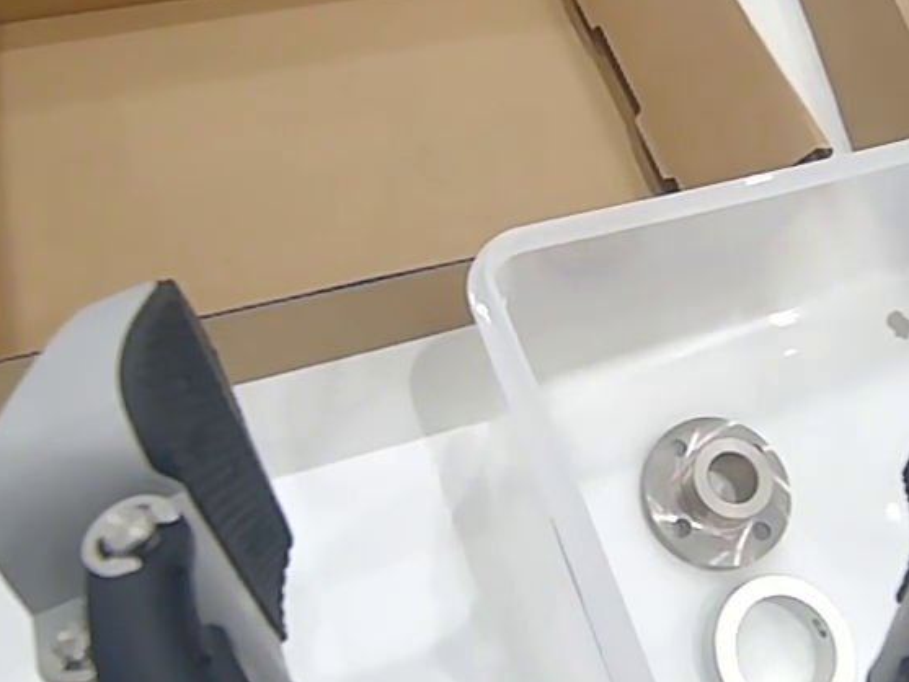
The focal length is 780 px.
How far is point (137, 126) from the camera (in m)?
0.343
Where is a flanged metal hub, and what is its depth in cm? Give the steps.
Position in the image: (717, 490)
Opposite edges: (715, 418), (715, 570)
Size in the image = 570 - 418 = 152 px
Physical size: about 5.6 cm
Depth = focal length * physical size / size in the image = 780 * 5.6 / 152 = 28.7 cm
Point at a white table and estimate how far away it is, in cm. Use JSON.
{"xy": [410, 456], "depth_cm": 29.6}
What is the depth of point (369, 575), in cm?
27.5
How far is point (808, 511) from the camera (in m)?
0.306
